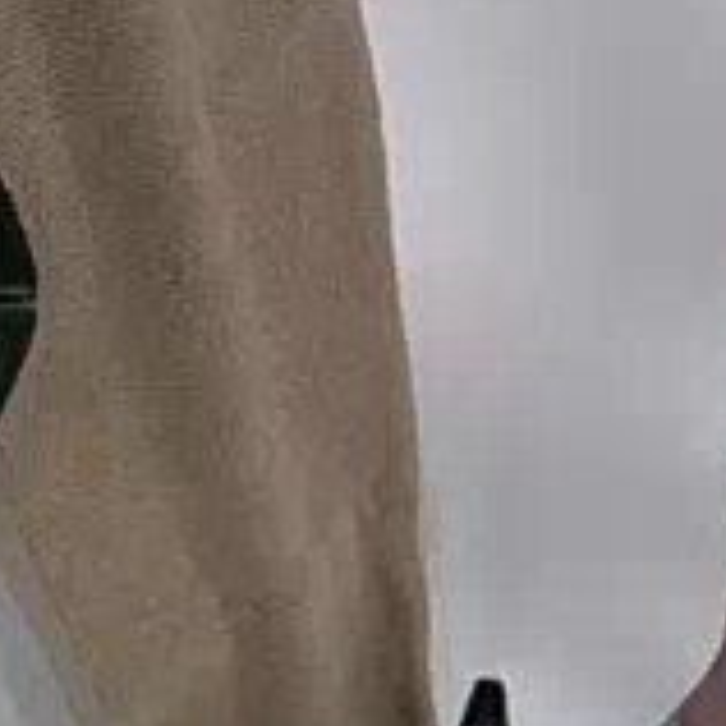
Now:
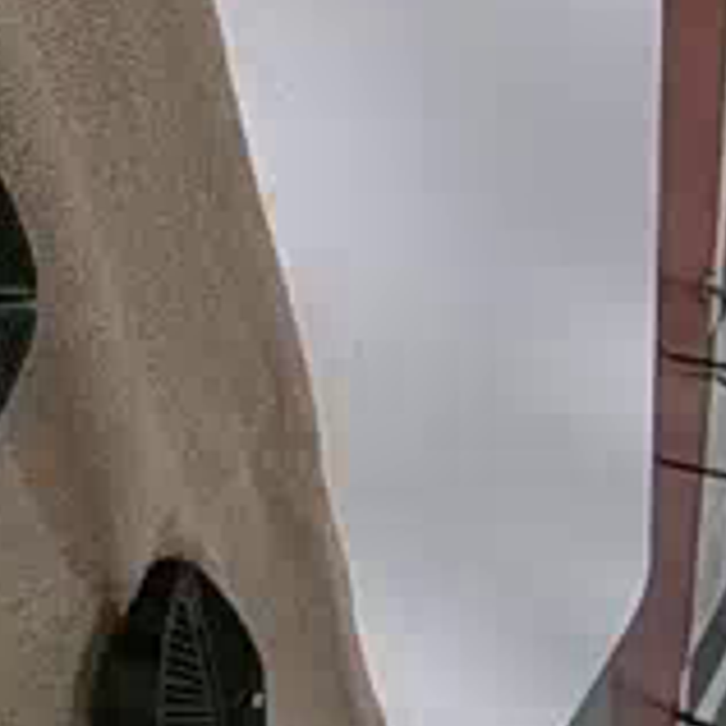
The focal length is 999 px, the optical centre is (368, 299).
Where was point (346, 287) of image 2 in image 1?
[464, 365]
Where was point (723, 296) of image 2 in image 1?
out of view
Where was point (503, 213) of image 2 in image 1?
[621, 305]
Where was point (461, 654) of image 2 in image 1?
[524, 695]
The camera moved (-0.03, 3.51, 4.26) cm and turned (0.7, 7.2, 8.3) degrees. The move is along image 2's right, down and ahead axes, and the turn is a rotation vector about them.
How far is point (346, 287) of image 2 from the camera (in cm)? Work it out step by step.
In image 1: (464, 365)
Lens distortion: small
Without the rotation = (464, 365) rotated by (-0.7, -7.2, -8.3) degrees = (348, 371)
Shift in y = 371 − 287 = 84 px
Pixels from centre = 371 − 299 = 72 px
Depth = (focal length × move down − pixels from centre × move ahead) ÷ shift = (999 × 3.51 − 72 × 4.26) ÷ 84 = (3506.49 − 306.72) ÷ 84 = 3199.77 ÷ 84 = 38.1 cm
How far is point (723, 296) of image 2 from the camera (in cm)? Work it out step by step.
In image 1: out of view, so can't triangulate
Depth by eye ≈ 351.4 cm
